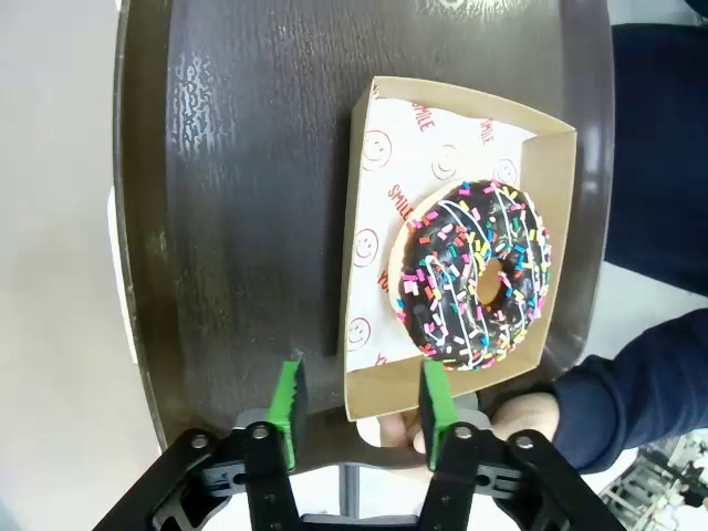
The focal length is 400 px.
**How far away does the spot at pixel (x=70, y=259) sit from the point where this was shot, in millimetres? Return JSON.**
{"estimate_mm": 297}

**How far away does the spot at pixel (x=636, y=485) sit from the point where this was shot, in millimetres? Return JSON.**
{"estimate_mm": 3892}

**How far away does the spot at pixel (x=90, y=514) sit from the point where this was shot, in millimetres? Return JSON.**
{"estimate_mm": 358}

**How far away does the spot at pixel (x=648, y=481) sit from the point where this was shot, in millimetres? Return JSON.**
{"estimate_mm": 3767}

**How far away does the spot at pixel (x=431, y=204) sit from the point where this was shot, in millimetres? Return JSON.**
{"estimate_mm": 183}

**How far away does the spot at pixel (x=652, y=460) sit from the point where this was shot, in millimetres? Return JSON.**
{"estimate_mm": 3957}

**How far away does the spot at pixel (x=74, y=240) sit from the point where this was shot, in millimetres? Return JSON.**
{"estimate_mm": 296}

